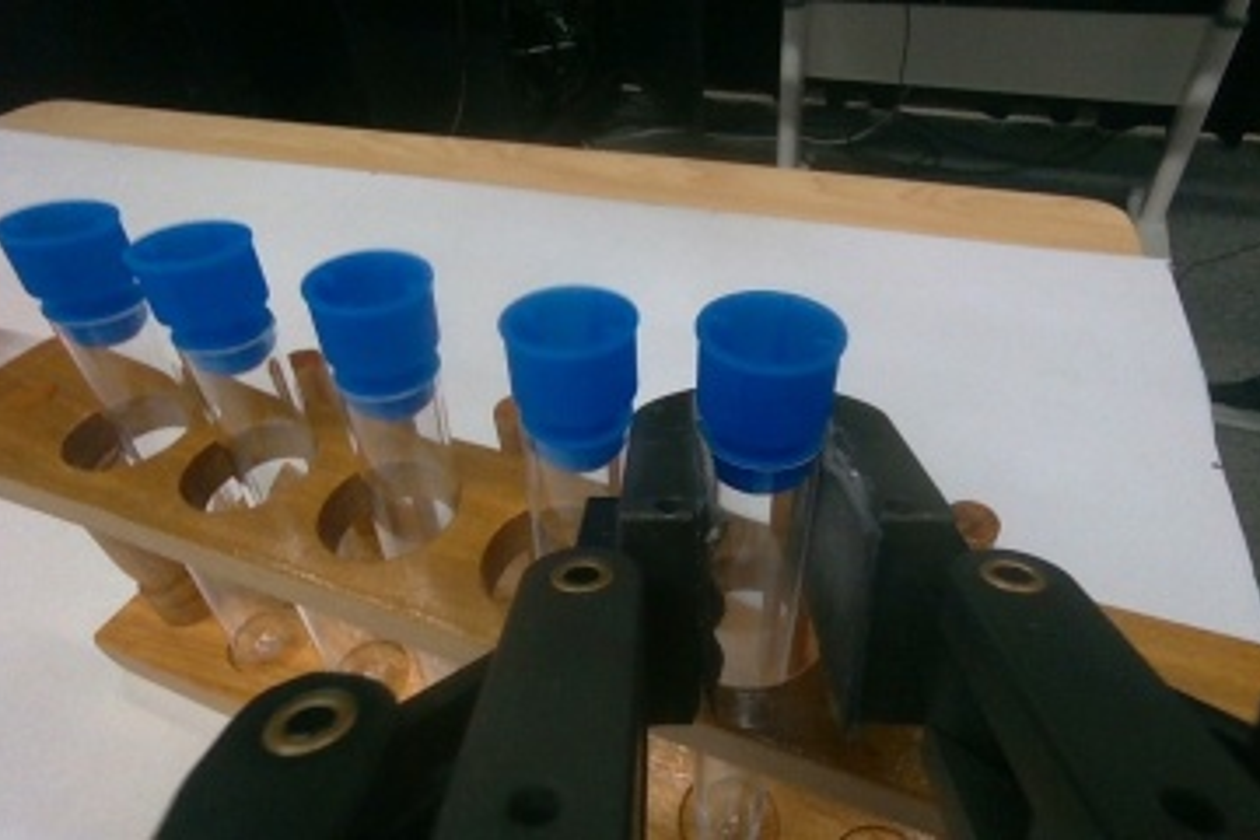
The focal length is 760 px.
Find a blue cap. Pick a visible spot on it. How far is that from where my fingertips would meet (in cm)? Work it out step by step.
Where the fingertips would meet: pixel (737, 463), depth ≈ 11.2 cm
Blue cap: pixel (568, 327), depth ≈ 7.6 cm
Forward = object depth - fingertip depth = 7.6 - 11.2 = -3.6 cm
Right of the fingertips ≈ -2.0 cm
Down from the fingertips ≈ -1.6 cm
Distance = √(forward² + right² + down²) = √((-3.6)² + (-2.0)² + (-1.6)²) = 4.4 cm
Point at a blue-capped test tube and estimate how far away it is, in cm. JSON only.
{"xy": [775, 337], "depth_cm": 7.2}
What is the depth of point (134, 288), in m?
0.123
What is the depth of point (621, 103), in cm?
212.5
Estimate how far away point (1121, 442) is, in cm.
24.2
